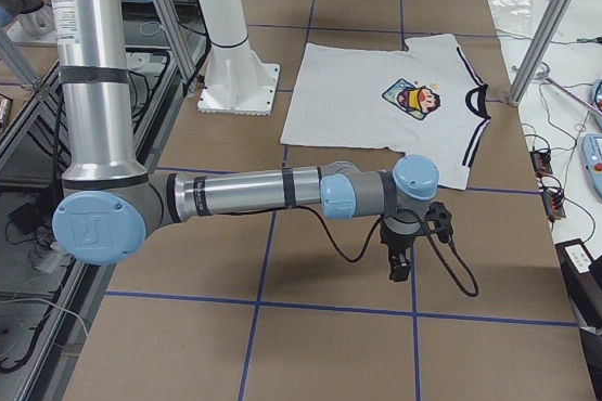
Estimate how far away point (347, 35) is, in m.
1.700
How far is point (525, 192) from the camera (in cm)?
122.9
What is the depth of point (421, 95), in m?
1.476
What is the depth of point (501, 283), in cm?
105.9
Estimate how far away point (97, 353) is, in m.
0.955
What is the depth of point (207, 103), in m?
1.430
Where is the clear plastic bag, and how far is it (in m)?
(515, 11), 1.971 m
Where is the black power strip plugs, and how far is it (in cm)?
(553, 201), 129.2 cm
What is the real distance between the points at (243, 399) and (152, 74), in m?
2.372
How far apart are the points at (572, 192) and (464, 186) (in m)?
0.421
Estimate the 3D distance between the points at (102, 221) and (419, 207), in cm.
49.0
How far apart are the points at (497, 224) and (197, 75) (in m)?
1.112
